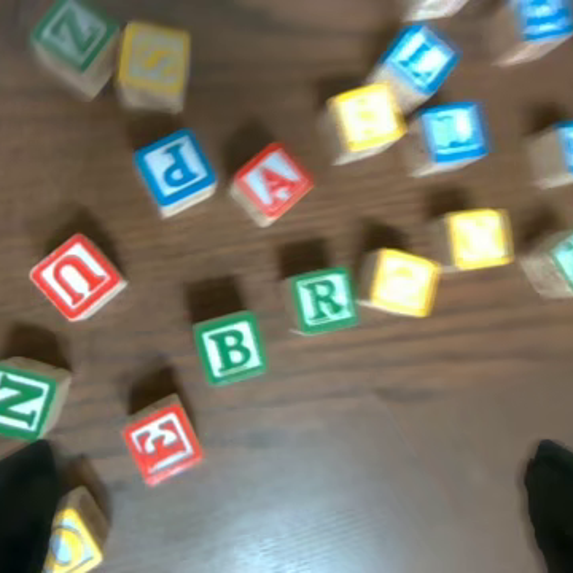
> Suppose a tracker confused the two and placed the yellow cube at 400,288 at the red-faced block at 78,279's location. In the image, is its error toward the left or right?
left
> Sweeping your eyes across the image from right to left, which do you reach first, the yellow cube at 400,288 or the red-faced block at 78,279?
the yellow cube
